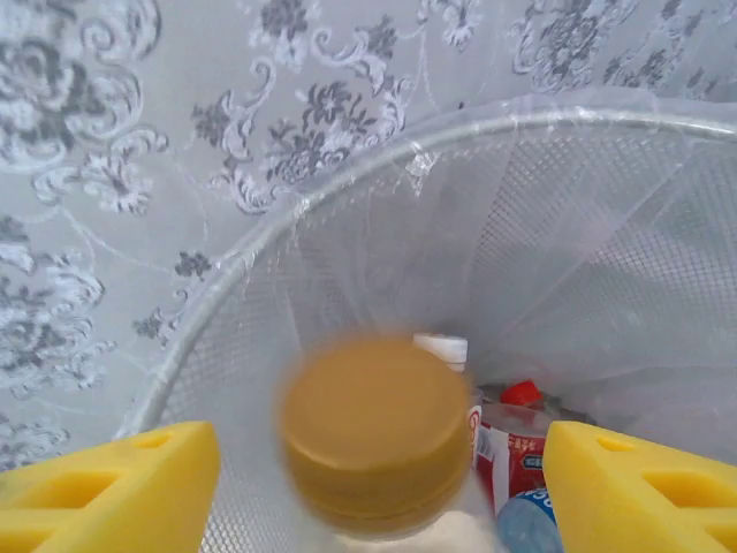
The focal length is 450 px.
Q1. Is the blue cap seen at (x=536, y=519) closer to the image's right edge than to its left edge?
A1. Yes

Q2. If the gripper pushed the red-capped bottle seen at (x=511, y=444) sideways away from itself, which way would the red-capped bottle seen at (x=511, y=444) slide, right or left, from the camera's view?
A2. Right

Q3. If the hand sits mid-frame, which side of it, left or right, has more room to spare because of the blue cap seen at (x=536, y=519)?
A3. Left

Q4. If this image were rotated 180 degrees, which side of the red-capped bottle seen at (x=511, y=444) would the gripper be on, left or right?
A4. Right

